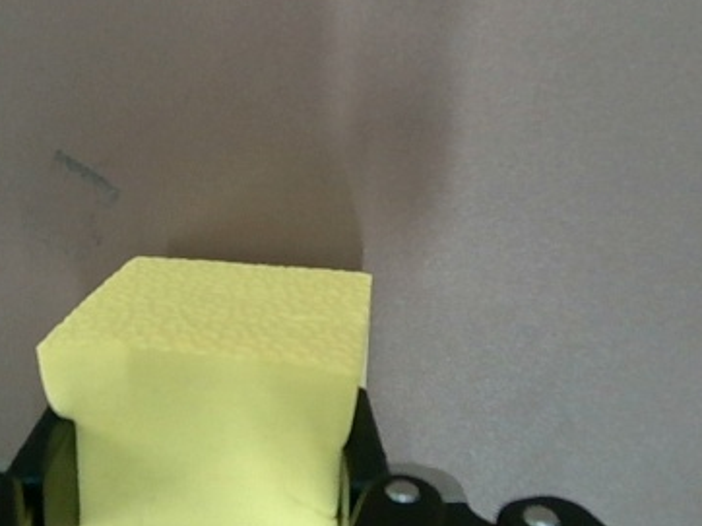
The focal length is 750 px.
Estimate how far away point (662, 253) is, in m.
0.182
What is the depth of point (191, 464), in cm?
13.3
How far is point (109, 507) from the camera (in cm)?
13.8
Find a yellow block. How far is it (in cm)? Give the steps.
Location: (202, 375)
Opposite edges: (78, 442), (344, 442)
Apparent span = 344 − 78 = 266 px
Actual span ≈ 4.8 cm
Distance = focal length × actual span ÷ apparent span = 750 × 4.8 ÷ 266 = 13.5 cm
